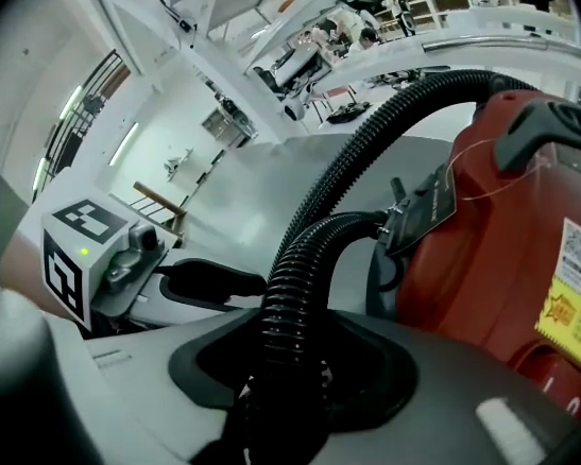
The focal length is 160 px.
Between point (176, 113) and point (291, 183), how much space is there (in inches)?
176.87

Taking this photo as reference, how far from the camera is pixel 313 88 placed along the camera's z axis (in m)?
0.737

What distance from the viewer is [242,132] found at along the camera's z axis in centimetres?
384.1

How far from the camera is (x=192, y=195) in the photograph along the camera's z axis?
3.679m

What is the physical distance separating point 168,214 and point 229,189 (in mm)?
2304

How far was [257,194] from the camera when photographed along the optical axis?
49.46 inches

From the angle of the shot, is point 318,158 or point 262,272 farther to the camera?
point 318,158

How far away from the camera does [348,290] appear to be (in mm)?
481

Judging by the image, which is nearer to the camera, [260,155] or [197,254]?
[197,254]

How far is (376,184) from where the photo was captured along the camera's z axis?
1.948 ft

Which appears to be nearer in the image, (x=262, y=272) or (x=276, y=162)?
(x=262, y=272)

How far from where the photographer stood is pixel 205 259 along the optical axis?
0.157m

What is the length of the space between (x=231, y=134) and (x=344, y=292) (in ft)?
15.806

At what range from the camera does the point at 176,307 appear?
9.3 cm

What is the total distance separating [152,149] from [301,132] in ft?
13.404

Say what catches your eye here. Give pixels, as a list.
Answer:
- yellow label [580,327]
- black ribbed vacuum hose [290,271]

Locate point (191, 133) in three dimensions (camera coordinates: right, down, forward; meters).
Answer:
(-2.586, -2.580, 3.399)

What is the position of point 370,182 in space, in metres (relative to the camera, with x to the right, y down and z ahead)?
(0.337, -0.213, 0.619)
